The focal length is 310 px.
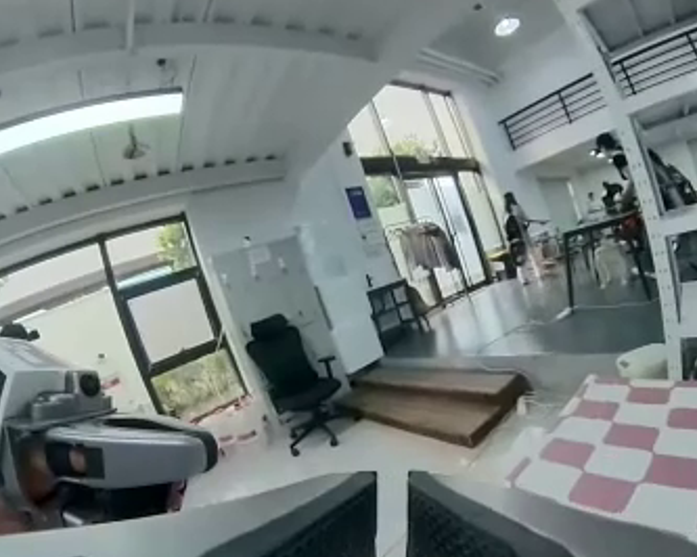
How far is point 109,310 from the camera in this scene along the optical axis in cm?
291.3

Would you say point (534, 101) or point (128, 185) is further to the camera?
point (534, 101)

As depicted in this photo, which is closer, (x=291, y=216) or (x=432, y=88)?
(x=291, y=216)

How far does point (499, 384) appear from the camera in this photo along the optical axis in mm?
1885

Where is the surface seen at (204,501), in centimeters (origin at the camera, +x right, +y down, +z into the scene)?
(-120.2, 172.0, 206.4)

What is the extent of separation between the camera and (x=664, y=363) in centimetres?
95.6

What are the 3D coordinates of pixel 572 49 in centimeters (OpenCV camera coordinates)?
(446.5, -501.1, 504.0)

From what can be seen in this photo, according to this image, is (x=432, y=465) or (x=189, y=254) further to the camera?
(x=189, y=254)

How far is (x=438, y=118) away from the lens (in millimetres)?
6187

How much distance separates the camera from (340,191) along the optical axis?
4.23m

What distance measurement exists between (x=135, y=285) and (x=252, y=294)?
4.463ft

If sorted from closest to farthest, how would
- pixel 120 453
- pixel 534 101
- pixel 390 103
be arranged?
1. pixel 120 453
2. pixel 390 103
3. pixel 534 101

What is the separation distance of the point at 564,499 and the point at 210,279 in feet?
11.50

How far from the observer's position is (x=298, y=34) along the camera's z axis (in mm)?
1910

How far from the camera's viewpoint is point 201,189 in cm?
330.2

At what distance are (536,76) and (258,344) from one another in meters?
7.83

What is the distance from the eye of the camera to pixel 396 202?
5.05 m

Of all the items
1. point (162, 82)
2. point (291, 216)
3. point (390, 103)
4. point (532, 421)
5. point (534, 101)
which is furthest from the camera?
point (534, 101)

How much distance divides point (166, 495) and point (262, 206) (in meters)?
3.75

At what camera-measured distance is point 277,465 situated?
7.540ft

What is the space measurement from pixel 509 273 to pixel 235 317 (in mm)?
5142

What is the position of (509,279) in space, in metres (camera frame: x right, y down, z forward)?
(2.918, -0.032, 5.318)

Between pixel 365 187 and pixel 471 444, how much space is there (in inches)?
143.84
